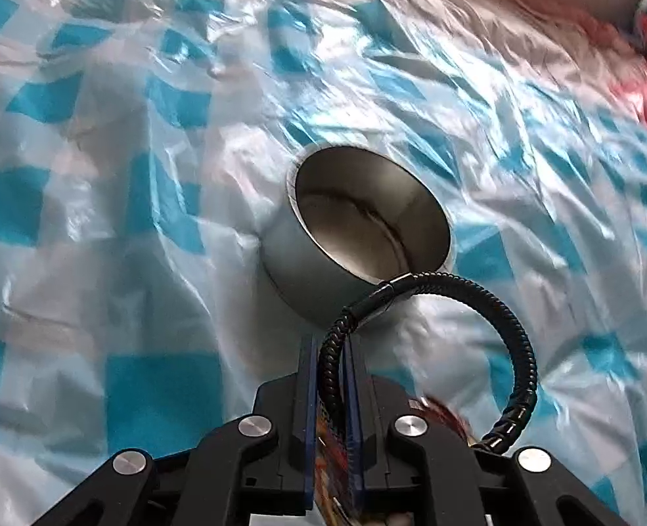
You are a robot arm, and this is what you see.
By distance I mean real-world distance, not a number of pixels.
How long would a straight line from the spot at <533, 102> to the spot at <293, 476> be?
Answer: 24.3 inches
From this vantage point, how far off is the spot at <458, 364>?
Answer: 8.8 inches, roughly.
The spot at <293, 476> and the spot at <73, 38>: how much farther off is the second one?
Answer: Looks like 8.1 inches.
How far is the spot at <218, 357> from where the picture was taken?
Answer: Depth: 6.3 inches.
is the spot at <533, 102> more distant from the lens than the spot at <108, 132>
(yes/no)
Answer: yes
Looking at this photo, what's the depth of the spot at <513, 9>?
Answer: Depth: 33.1 inches.
